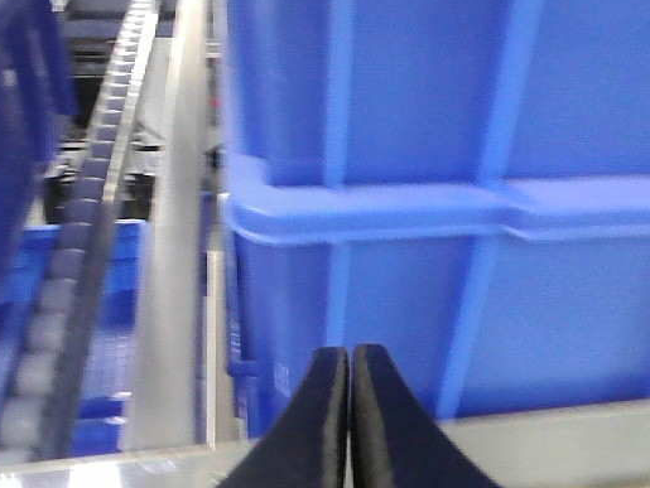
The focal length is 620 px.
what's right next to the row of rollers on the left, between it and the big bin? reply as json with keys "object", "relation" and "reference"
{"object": "metal rail", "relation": "next to", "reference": "row of rollers"}
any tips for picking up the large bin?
grip it by the protruding rim and keep it level
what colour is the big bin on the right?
blue
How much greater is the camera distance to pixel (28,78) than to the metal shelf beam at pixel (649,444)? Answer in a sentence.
Behind the metal shelf beam at pixel (649,444), at a greater camera distance, sits pixel (28,78), by 7.1 inches.
